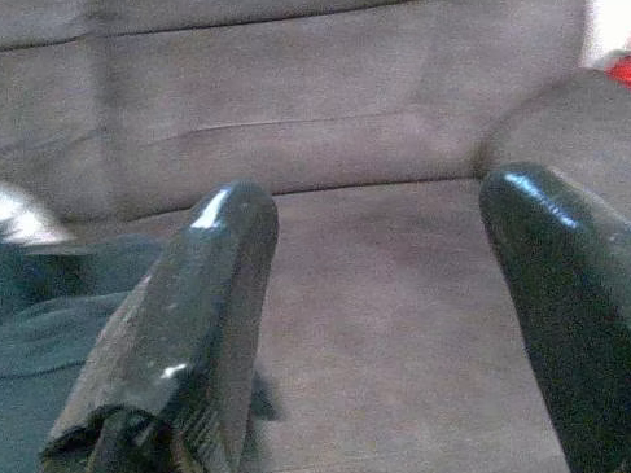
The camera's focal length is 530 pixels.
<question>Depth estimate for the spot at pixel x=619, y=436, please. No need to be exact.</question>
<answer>The depth is 6 centimetres.</answer>
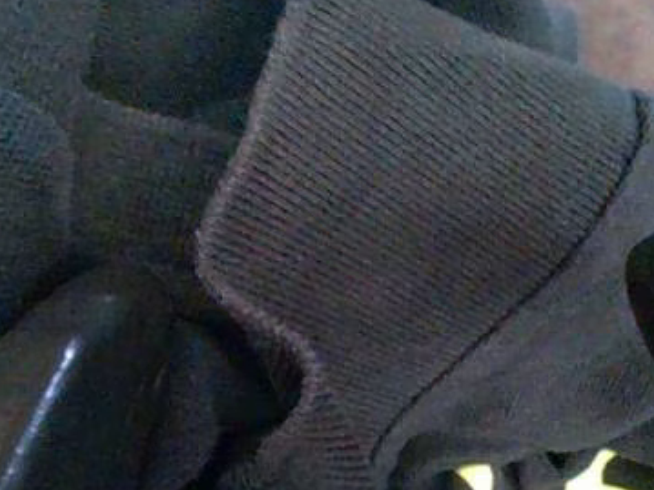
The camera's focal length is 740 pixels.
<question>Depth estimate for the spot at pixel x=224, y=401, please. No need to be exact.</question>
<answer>The depth is 10 centimetres.</answer>
